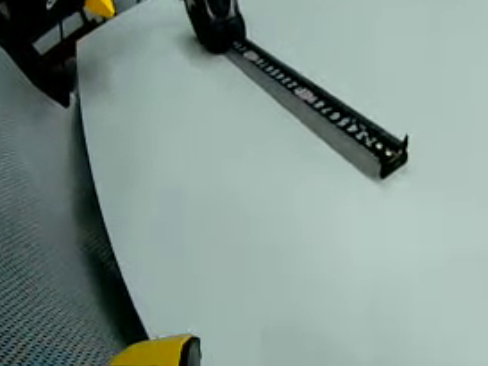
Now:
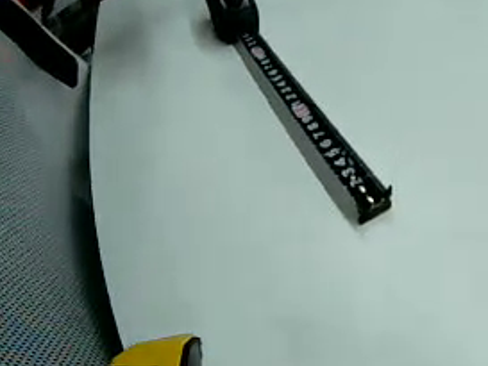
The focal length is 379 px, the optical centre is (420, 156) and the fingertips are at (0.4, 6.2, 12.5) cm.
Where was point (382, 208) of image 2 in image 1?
[400, 161]
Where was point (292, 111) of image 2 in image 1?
[296, 96]
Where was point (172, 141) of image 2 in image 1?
[177, 140]
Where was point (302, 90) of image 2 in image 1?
[302, 77]
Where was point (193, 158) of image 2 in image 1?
[202, 150]
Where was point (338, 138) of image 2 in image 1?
[346, 109]
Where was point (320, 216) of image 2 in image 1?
[338, 178]
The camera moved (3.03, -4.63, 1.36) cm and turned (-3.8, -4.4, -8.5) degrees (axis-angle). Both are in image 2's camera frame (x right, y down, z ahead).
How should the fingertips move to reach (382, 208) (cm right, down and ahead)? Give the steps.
Same point in image 1: (400, 161)
Lens distortion: small
Without the rotation = (400, 161) rotated by (3.8, 4.4, 8.5) degrees = (430, 135)
Shift in y = 135 - 208 = -73 px
Pixels from centre = 135 - 156 = -21 px
Depth = (focal length * move down - pixels from centre * move ahead) / shift = (379 * (-4.63) - (-21) * 1.36) / (-73) = (-1754.77 - (-28.56)) / (-73) = -1726.21 / (-73) = 23.6 cm
Right of the camera = (x - centre x) * depth / focal length = (382 - 420) * 23.6 / 379 = -2.4 cm
Down from the camera = (y - centre y) * depth / focal length = (208 - 156) * 23.6 / 379 = 3.2 cm
Offset = (right, down, depth) - fingertips = (-2.4, 3.2, 23.6) - (0.4, 6.2, 12.5) = (-2.8, -3.0, 11.1) cm
Between the fingers? no
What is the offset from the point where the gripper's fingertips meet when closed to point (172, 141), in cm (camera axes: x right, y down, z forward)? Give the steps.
Same point in image 1: (177, 140)
Lens distortion: too large to triangulate
Depth by eye: about 26.3 cm
Right of the camera: about -20.3 cm
Down from the camera: about -1.2 cm
Offset = (right, down, depth) - fingertips = (-20.3, -1.2, 26.3) - (0.4, 6.2, 12.5) = (-20.7, -7.4, 13.8) cm
Between the fingers? no
